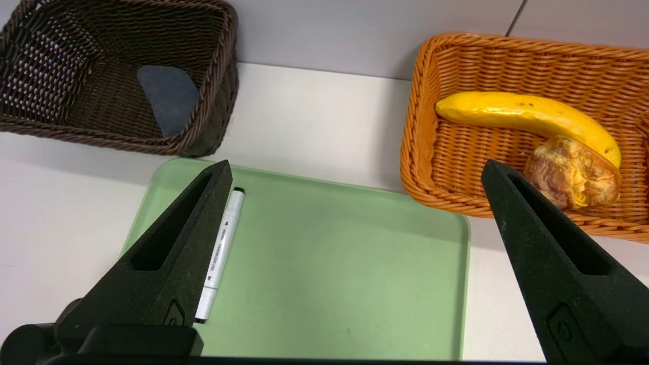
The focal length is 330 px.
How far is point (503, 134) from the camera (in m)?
0.385
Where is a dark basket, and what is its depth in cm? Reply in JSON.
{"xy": [77, 43], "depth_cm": 46.7}
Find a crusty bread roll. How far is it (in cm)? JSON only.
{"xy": [569, 171], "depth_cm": 29.4}
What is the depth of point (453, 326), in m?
0.328
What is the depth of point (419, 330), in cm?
32.9
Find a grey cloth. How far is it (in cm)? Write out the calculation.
Pixel: (170, 87)
Edges: (150, 104), (194, 84)
Size in the image = sqrt((194 - 150)^2 + (104 - 84)^2) = 48 px
Real size: about 5.7 cm
Distance = focal length * real size / size in the image = 330 * 5.7 / 48 = 39.2 cm
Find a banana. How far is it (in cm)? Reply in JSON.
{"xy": [530, 113], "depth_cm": 35.1}
